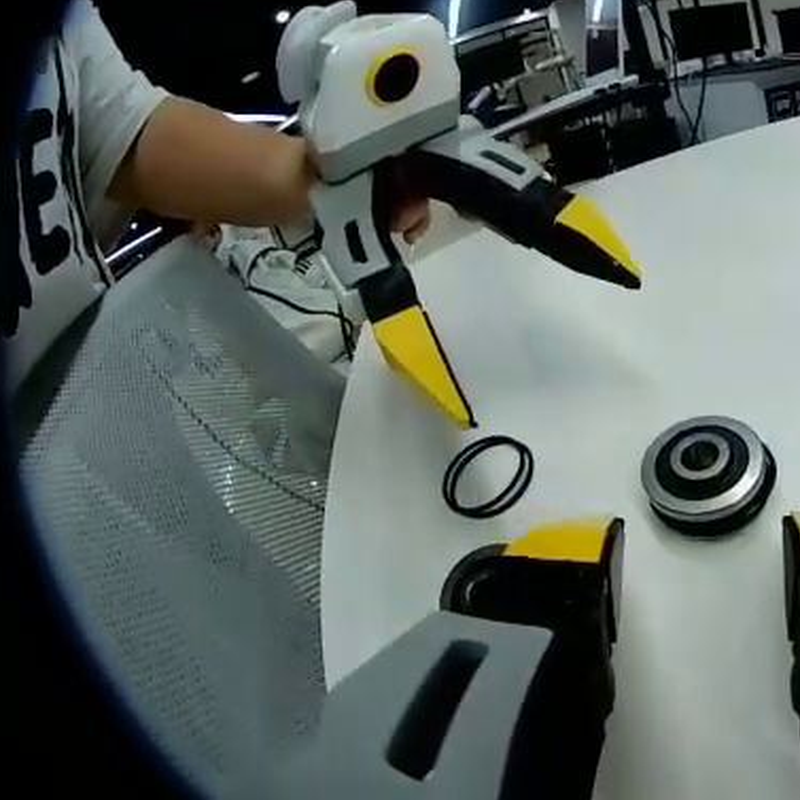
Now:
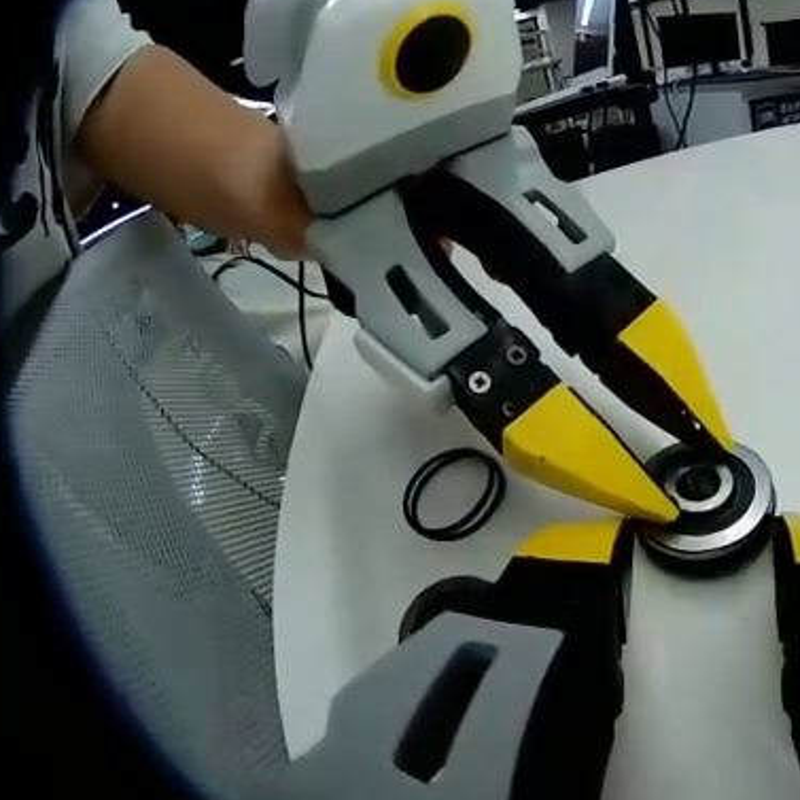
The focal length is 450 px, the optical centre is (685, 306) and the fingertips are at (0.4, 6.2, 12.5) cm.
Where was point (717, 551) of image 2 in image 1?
[717, 513]
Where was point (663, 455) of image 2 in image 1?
[670, 433]
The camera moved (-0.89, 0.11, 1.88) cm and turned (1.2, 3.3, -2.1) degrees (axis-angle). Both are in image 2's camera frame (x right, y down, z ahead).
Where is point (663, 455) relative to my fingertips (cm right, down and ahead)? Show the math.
Same point in image 1: (670, 433)
Lens distortion: small
Without the rotation = (670, 433) rotated by (-1.2, -3.3, 2.1) degrees = (639, 443)
Shift in x = 639 - 663 = -24 px
Pixels from centre = 639 - 685 = -46 px
Depth = (focal length * move right - pixels from centre * move ahead) / shift = (450 * (-0.89) - (-46) * 1.88) / (-24) = (-400.5 - (-86.48)) / (-24) = -314.02 / (-24) = 13.1 cm
Right of the camera ~ -0.7 cm
Down from the camera ~ 4.5 cm
From the fingertips = (right, down, depth) - fingertips = (-0.7, 4.5, 13.1) - (0.4, 6.2, 12.5) = (-1.1, -1.7, 0.6) cm
Between the fingers? maybe
